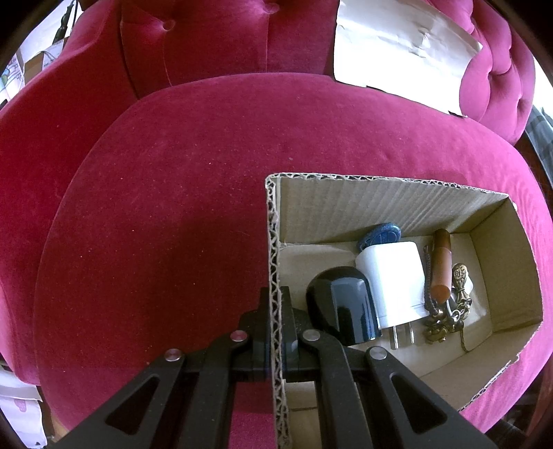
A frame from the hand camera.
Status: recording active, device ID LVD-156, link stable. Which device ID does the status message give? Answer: The device ID is LVD-156.
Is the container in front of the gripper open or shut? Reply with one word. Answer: Open
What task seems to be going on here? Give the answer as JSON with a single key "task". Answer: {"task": "picking up or placing small items in a box on a chair"}
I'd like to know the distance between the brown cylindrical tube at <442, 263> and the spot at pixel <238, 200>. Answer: approx. 15.6 cm
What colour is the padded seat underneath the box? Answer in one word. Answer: Red
